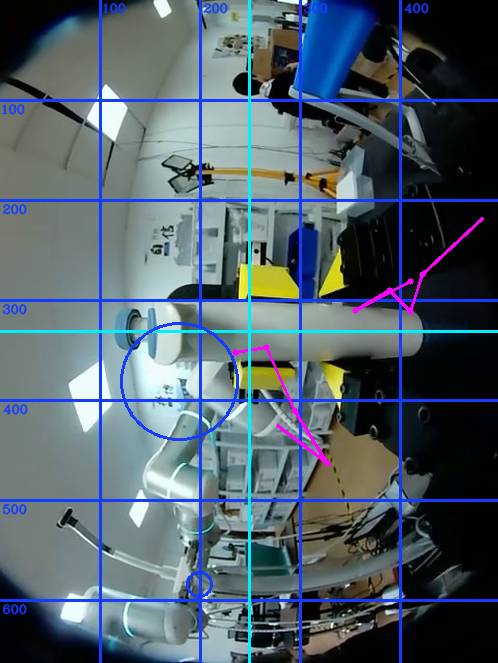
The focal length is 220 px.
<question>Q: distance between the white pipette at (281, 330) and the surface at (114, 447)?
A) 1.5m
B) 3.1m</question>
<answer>B)</answer>
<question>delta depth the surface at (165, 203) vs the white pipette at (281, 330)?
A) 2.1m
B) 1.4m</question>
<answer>A)</answer>
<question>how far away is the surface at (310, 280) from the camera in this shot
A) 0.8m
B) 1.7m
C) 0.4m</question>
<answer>B)</answer>
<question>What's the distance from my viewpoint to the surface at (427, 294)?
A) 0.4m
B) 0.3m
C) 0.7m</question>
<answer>B)</answer>
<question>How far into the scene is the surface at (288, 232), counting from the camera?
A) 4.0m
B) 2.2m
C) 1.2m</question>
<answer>B)</answer>
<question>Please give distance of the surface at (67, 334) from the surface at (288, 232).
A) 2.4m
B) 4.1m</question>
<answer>A)</answer>
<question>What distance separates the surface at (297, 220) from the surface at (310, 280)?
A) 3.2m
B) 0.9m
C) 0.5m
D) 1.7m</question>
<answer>B)</answer>
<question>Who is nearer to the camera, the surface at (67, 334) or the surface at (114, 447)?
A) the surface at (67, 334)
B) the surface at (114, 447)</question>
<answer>A)</answer>
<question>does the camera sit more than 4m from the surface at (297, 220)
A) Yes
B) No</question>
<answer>B)</answer>
